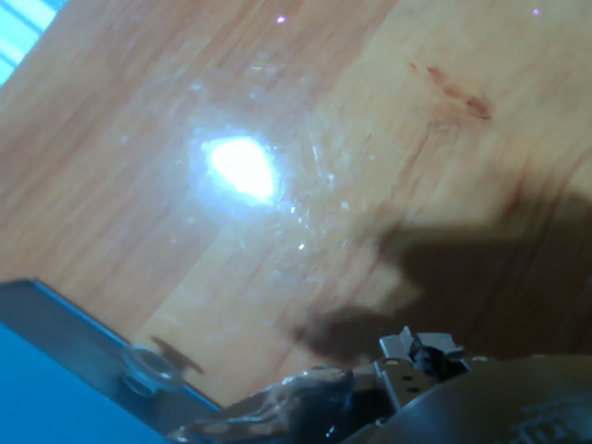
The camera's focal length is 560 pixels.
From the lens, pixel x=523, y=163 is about 36.0 cm away.
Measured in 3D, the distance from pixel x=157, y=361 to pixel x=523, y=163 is 26.3 cm.
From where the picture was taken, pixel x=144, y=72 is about 36.1 cm away.
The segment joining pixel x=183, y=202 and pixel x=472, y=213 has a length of 18.9 cm.
